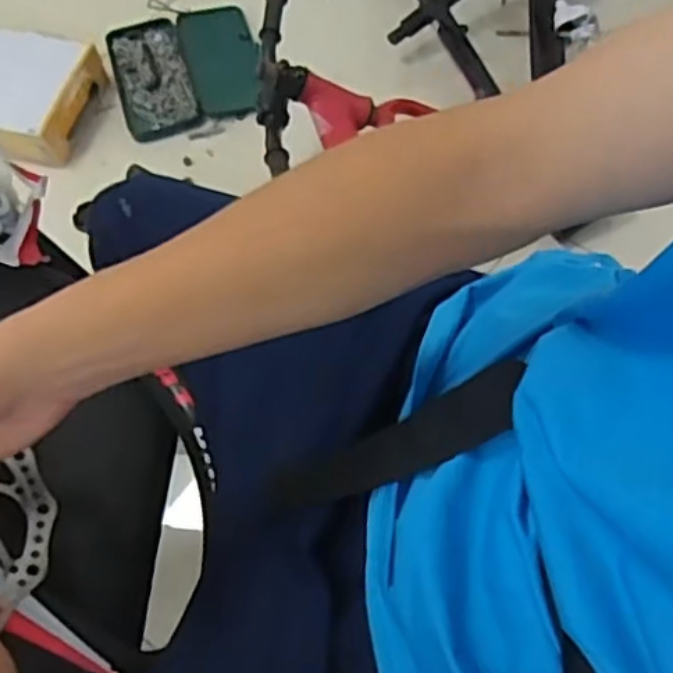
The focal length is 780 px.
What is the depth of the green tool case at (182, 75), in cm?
135.7
